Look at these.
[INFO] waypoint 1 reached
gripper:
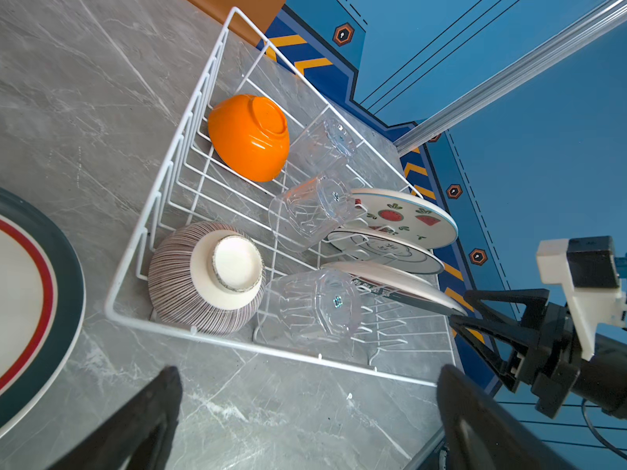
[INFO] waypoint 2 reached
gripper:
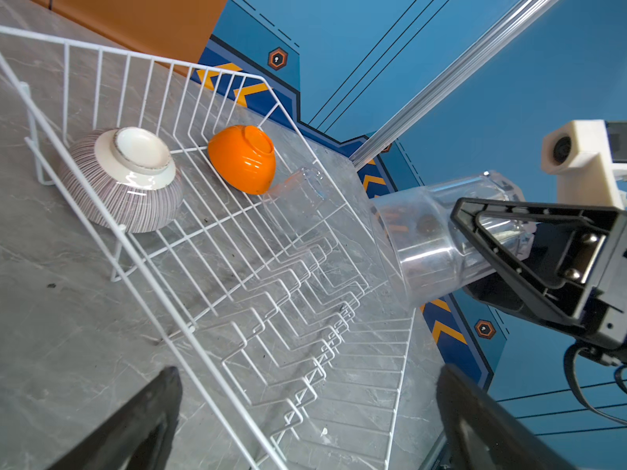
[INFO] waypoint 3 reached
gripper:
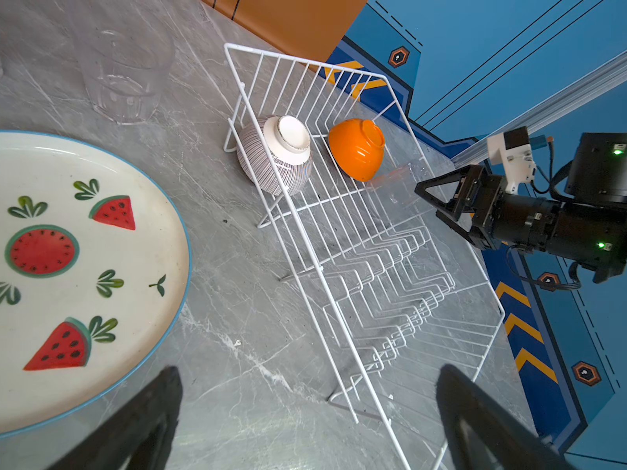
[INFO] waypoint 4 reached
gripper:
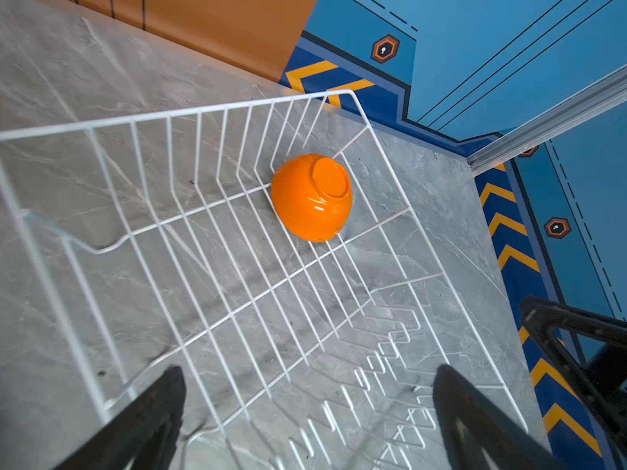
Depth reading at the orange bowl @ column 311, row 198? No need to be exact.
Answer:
31 centimeters.
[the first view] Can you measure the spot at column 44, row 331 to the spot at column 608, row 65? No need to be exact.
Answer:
106 centimeters.
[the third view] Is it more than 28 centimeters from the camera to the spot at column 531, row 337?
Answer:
Yes.
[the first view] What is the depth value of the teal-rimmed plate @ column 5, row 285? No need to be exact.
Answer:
19 centimeters.
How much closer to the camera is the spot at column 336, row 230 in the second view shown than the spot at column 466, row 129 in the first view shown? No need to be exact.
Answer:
19 centimeters.
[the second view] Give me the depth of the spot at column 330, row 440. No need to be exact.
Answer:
35 centimeters.
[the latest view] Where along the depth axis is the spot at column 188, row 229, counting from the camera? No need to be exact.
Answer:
30 centimeters.
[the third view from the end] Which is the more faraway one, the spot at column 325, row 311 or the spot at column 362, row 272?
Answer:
The spot at column 362, row 272.
